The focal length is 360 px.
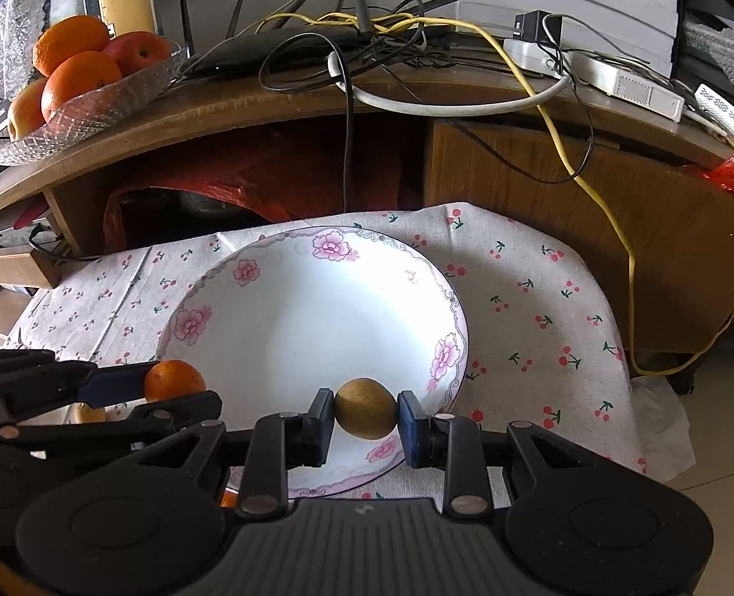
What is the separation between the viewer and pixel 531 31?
0.281 meters

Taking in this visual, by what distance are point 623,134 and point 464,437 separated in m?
0.273

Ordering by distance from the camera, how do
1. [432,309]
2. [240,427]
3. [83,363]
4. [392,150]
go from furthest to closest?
[392,150] > [432,309] > [240,427] > [83,363]

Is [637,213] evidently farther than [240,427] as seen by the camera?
Yes

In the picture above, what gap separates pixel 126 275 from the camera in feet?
0.964

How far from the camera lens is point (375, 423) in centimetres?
13.1

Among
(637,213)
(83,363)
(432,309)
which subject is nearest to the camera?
(83,363)

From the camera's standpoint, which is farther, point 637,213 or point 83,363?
point 637,213

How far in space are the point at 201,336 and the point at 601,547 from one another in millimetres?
233

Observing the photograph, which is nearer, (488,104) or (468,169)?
(488,104)

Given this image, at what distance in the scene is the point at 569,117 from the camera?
20.8cm

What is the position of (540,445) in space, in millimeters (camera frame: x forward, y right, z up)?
(78, 45, -37)

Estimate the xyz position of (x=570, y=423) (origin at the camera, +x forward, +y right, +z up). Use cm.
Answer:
(17.1, 11.6, -7.0)

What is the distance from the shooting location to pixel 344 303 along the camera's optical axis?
0.237m

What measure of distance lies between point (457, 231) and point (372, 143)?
23.2 cm

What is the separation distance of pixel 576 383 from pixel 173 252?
34.5cm

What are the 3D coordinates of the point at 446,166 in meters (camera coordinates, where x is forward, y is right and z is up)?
(0.252, 0.060, 0.100)

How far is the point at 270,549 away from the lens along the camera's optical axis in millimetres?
43

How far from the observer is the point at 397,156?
0.416 m

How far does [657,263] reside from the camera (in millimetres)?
260

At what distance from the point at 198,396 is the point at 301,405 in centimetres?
6.6

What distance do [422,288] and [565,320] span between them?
0.102 metres

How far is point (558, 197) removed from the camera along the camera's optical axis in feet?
0.811
